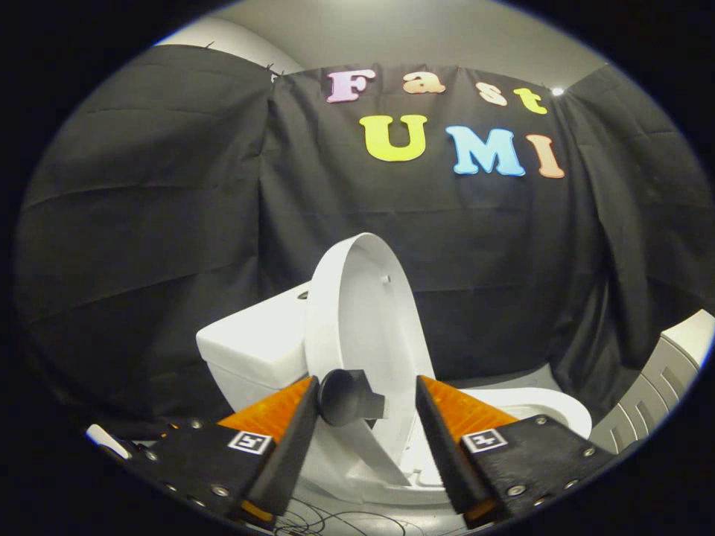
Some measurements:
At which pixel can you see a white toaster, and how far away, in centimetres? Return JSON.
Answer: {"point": null, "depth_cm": null}
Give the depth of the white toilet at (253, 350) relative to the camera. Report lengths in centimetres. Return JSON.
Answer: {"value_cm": 18.5}
